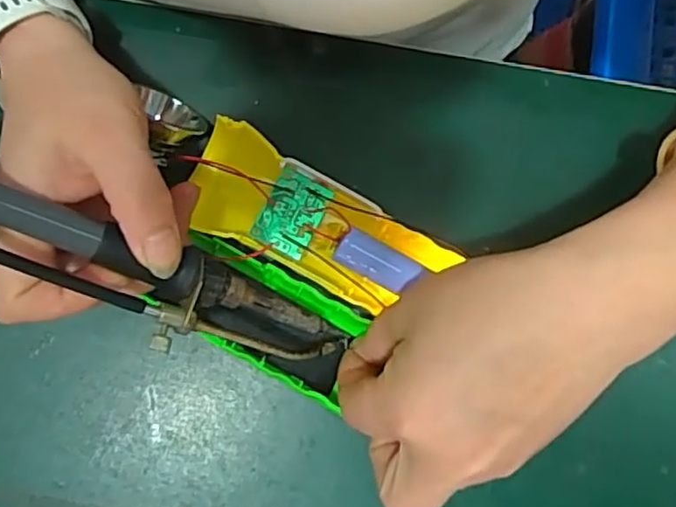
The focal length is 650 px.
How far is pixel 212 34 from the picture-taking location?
318 millimetres

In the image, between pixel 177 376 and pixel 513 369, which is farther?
pixel 177 376

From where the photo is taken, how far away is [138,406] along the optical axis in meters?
0.30

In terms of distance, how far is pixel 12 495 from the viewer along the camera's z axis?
0.965 ft

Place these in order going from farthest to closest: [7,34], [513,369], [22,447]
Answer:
[22,447], [7,34], [513,369]

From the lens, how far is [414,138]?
12.93 inches

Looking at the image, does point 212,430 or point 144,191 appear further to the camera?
point 212,430

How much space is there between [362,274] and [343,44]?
0.12 metres

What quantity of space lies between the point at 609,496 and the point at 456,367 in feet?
0.47

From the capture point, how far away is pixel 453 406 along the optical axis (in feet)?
0.73

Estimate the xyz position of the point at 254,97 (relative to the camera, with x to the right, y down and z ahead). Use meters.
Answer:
(-0.042, -0.078, 0.316)

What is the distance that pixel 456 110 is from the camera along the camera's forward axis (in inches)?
12.84

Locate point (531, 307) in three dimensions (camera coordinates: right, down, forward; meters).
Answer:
(0.061, 0.016, 0.217)

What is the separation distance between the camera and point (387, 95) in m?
0.33

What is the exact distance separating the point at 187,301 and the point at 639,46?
457 millimetres

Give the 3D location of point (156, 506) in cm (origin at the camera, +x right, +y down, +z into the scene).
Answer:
(-8.2, 11.2, 29.8)

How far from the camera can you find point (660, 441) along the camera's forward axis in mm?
316

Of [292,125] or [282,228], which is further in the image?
[292,125]

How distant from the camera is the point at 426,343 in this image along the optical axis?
22.9 cm

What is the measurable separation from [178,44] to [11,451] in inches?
8.20

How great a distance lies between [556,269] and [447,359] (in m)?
0.05

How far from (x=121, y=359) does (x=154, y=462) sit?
1.91 inches

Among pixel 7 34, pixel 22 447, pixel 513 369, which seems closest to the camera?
pixel 513 369
